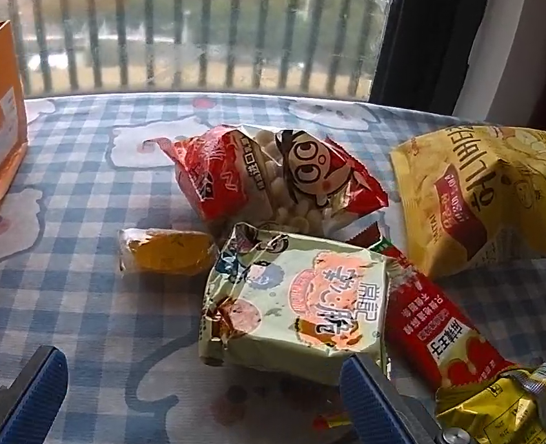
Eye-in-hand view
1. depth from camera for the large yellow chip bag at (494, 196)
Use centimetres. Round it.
24 centimetres.
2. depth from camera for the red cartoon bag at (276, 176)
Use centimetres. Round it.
25 centimetres.
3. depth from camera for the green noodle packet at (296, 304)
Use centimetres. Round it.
18 centimetres.
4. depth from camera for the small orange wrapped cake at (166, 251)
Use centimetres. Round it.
21 centimetres.
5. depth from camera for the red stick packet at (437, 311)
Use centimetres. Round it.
22 centimetres.
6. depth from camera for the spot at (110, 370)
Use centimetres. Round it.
17 centimetres.
